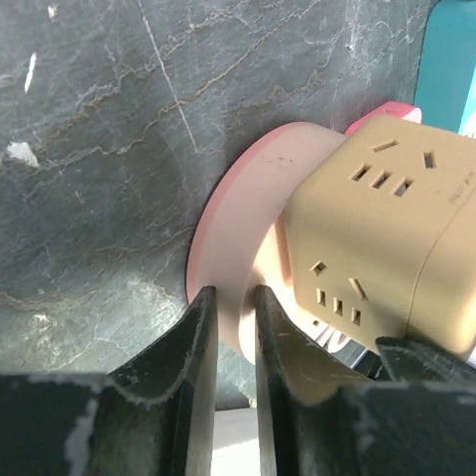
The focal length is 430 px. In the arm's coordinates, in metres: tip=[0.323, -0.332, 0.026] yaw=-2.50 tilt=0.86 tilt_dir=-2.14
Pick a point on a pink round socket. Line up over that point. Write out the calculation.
Pink round socket: at (237, 262)
Spot straight below the gripper: (234, 292)
Error right in the picture ≈ 0.001 m
Error up in the picture ≈ 0.014 m
Picture right, in the arm's axes = (cos(yaw), sin(yaw)) = (cos(-2.50), sin(-2.50)) = (-0.801, -0.598)
Picture up, in the arm's axes = (-sin(yaw), cos(yaw)) = (0.598, -0.801)
Move = error right × picture right + error up × picture up = 0.001 × (-0.801, -0.598) + 0.014 × (0.598, -0.801) = (0.008, -0.012) m
Goal = tip + move = (0.323, -0.332) + (0.008, -0.012) = (0.331, -0.344) m
Distance to move = √(0.008² + (-0.012)²) = 0.014 m
Already lined up (within 0.02 m)? 0.014 < 0.02, so yes
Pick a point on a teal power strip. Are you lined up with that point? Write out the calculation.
Teal power strip: at (453, 93)
Spot straight below the gripper: (234, 292)
Error right in the picture ≈ 0.184 m
Error up in the picture ≈ 0.030 m
Picture right, in the arm's axes = (cos(yaw), sin(yaw)) = (cos(-2.50), sin(-2.50)) = (-0.801, -0.598)
Picture up, in the arm's axes = (-sin(yaw), cos(yaw)) = (0.598, -0.801)
Move = error right × picture right + error up × picture up = 0.184 × (-0.801, -0.598) + 0.030 × (0.598, -0.801) = (-0.129, -0.134) m
Goal = tip + move = (0.323, -0.332) + (-0.129, -0.134) = (0.194, -0.466) m
Distance to move = √((-0.129)² + (-0.134)²) = 0.186 m
Lined up (within 0.02 m)? 0.186 ≥ 0.02, so no
